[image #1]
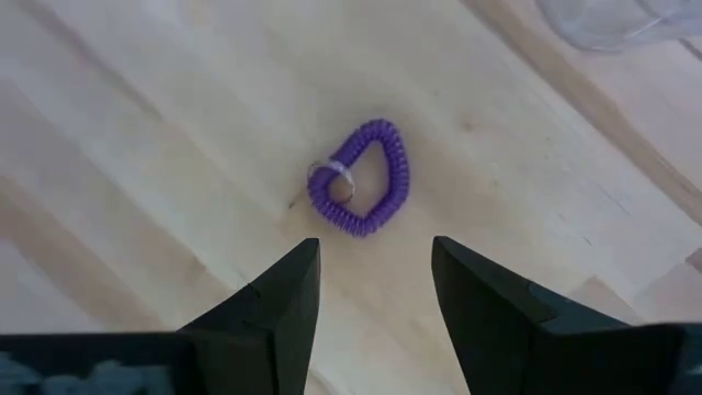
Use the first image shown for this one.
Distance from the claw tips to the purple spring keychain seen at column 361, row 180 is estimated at 2.6 inches.
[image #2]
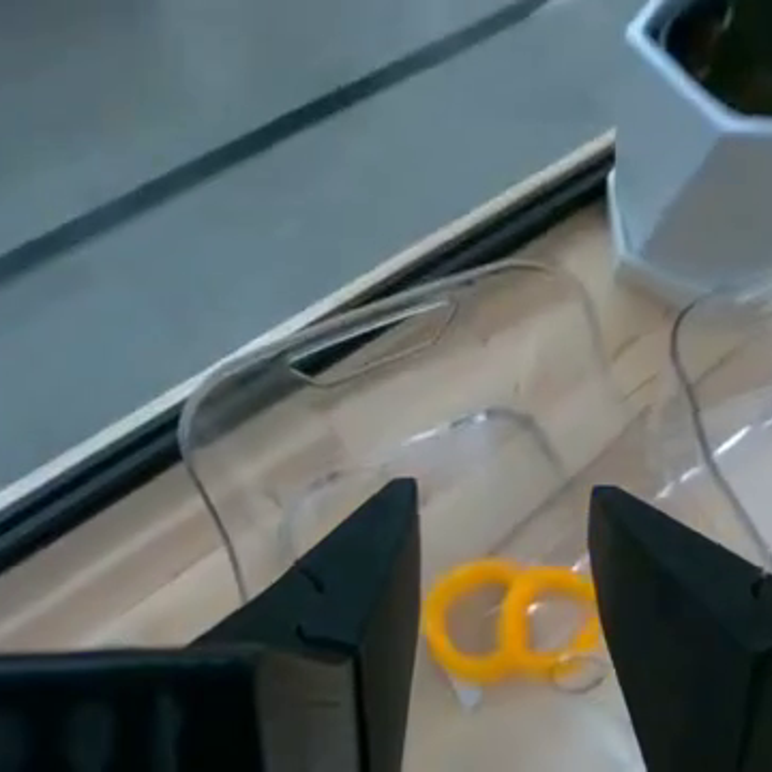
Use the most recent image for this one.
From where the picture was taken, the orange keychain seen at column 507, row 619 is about 12.4 inches away.
